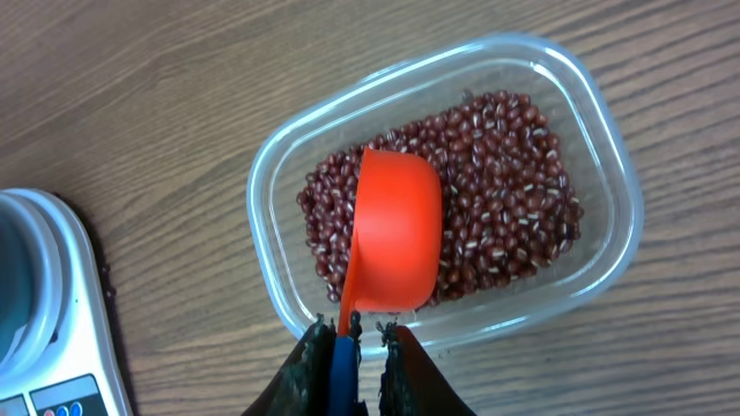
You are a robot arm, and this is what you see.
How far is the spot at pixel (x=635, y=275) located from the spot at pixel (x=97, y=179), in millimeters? About 382mm.
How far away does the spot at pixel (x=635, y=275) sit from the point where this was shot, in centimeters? I'd estimate 19.5cm.
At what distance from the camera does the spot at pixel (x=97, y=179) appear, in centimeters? The depth is 30.5cm.
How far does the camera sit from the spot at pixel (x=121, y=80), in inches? Close to 12.0in.
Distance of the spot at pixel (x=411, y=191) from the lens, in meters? I'd estimate 0.142m.
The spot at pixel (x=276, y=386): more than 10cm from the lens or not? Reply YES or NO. NO
